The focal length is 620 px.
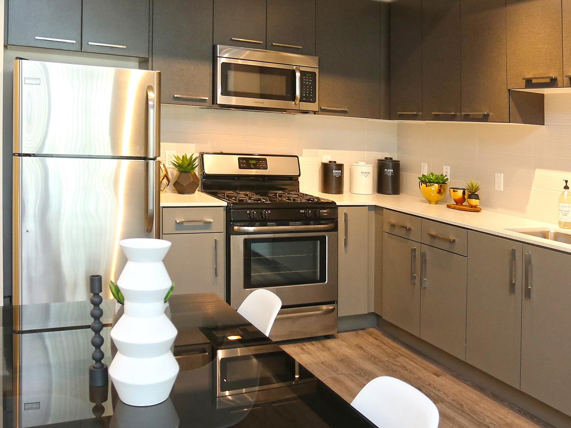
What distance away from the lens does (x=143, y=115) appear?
3.48 meters

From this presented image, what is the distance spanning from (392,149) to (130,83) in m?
2.33

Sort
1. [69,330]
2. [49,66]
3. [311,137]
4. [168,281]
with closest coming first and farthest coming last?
[168,281], [69,330], [49,66], [311,137]

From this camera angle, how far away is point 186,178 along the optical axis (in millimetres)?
4133

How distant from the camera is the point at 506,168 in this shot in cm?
384

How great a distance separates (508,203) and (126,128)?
7.63 ft

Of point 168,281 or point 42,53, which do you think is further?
point 42,53

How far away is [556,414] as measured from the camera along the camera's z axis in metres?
2.87

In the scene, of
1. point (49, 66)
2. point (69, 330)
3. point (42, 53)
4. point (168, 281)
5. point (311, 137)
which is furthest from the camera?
point (311, 137)

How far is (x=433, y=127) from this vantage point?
14.9 ft

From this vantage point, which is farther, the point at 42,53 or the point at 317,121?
the point at 317,121

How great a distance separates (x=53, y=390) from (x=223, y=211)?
94.7 inches

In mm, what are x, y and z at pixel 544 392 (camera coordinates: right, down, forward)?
(1208, 834, 2860)

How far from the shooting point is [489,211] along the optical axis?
3.91m

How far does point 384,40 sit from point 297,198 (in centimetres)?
144

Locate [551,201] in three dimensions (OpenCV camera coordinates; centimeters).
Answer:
(154, -7, 351)

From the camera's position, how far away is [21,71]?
3241 mm

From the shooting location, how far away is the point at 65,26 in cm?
364

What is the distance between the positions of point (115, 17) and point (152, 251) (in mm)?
2722

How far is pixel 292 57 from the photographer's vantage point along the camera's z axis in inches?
166

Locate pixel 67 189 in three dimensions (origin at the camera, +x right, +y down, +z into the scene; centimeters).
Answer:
(-114, -13, 336)

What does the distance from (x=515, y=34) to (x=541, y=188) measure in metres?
0.90
